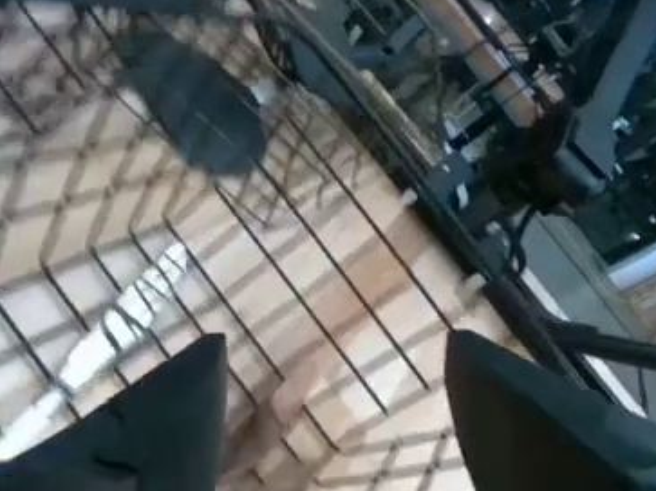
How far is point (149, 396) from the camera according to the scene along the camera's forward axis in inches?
2.96

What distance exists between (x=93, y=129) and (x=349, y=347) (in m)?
0.207

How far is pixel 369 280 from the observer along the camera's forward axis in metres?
0.454

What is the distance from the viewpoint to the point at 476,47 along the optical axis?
1707mm

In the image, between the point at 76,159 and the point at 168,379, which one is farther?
the point at 76,159

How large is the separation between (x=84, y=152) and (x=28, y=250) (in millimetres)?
78

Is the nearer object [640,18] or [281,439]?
[281,439]

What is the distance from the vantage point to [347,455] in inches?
12.79

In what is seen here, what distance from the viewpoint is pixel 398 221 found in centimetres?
55.2

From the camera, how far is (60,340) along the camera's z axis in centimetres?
23.9

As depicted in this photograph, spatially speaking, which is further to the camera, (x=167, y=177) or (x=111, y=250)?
(x=167, y=177)

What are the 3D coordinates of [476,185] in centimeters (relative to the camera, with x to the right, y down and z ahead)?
(14.4, -5.9, 58.4)

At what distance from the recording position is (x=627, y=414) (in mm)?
76

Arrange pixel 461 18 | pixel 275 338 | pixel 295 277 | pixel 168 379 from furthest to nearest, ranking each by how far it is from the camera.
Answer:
pixel 461 18 → pixel 295 277 → pixel 275 338 → pixel 168 379

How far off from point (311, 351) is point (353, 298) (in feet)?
0.255

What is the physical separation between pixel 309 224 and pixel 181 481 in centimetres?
36.9

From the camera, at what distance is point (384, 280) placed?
471 mm

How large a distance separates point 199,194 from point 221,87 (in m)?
0.129

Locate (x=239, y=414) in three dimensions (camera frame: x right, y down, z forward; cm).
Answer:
(-4.4, 8.4, 28.6)

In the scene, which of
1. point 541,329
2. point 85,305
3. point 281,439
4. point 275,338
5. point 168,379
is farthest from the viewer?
point 541,329

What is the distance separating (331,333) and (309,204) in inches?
4.52

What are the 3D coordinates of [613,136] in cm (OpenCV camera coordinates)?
(25.6, -9.8, 54.2)

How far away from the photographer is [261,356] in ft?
1.051
